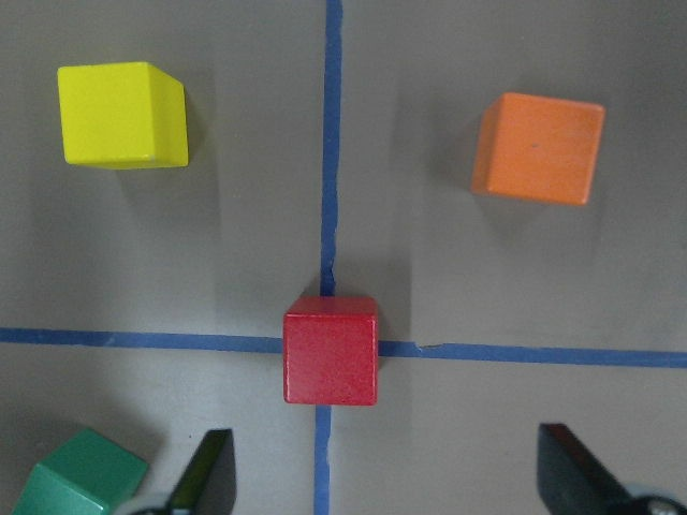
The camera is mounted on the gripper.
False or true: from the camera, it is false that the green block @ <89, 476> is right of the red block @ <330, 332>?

true

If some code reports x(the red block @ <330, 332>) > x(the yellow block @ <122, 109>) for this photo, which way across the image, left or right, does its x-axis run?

right

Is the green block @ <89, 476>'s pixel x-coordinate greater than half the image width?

no

